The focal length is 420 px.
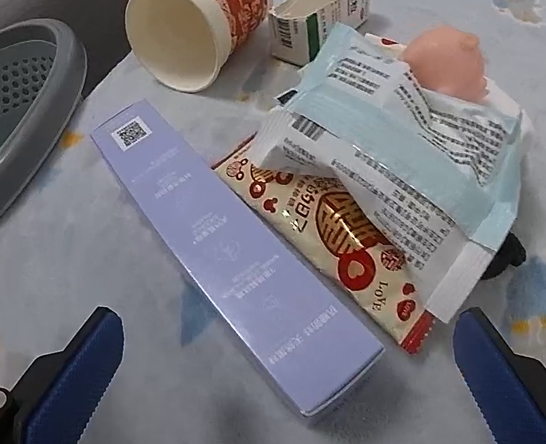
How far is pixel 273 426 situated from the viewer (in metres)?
0.146

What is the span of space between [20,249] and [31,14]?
1.212 feet

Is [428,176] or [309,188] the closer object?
[428,176]

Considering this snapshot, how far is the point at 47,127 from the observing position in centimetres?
22.5

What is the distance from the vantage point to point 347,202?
168 mm

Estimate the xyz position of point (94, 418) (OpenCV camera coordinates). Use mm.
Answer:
(-76, 83, 151)

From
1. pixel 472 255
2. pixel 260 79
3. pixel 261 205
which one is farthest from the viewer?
pixel 260 79

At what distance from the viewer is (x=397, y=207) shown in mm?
129

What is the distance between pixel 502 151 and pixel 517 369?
0.251 feet

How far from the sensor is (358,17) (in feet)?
0.859

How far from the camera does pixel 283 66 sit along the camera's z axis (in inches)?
9.96

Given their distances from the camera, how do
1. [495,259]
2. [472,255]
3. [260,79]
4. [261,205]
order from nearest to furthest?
[472,255] → [495,259] → [261,205] → [260,79]

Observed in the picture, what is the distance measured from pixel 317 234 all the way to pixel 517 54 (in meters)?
0.214

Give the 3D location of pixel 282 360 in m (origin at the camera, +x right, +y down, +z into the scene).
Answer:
(0.003, 0.040, 0.117)

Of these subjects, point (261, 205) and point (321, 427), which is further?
point (261, 205)

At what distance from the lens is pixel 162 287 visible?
181 mm

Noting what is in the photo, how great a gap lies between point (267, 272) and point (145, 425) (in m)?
0.085

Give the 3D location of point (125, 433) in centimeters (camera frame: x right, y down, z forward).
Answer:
(-6.1, 8.7, 14.8)

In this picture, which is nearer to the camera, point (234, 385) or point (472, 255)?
point (472, 255)

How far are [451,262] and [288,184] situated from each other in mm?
80

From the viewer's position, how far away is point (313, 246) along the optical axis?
172 millimetres

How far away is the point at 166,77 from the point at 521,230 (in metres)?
0.225

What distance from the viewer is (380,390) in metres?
0.149
